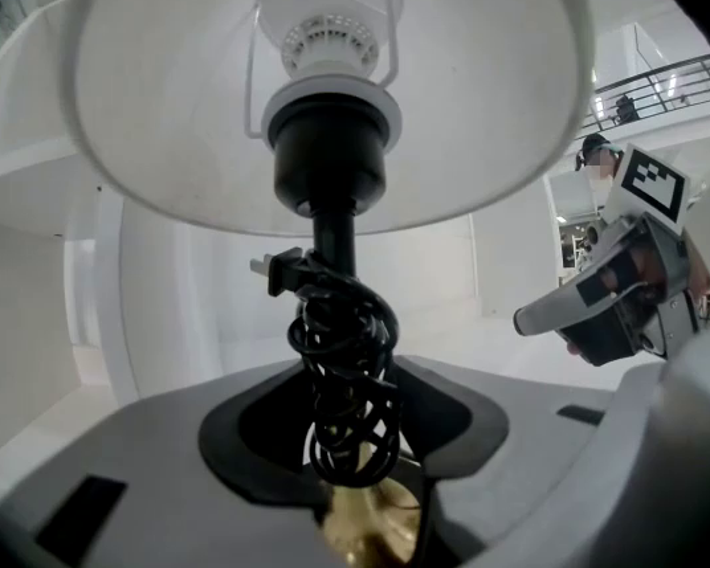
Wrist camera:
Input: At which pixel can you see a black stem, and how far away, in cm? Not visible? Then just say 'can't see it'.
Output: [334, 238], 9 centimetres
